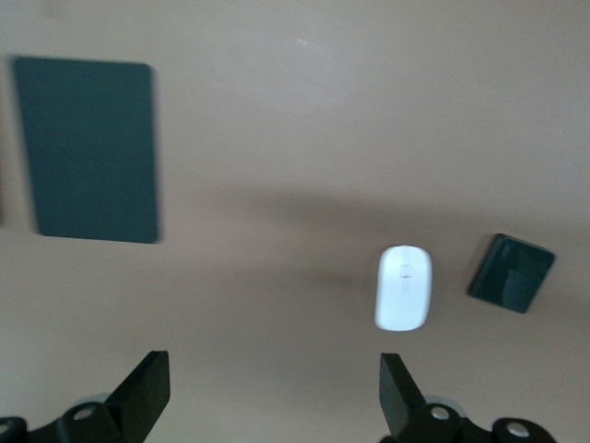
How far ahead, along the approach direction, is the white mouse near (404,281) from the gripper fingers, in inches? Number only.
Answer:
10.3
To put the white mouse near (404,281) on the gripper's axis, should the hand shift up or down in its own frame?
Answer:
down
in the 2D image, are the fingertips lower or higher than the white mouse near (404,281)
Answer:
lower
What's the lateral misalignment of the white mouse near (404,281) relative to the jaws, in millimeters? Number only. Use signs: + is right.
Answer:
137
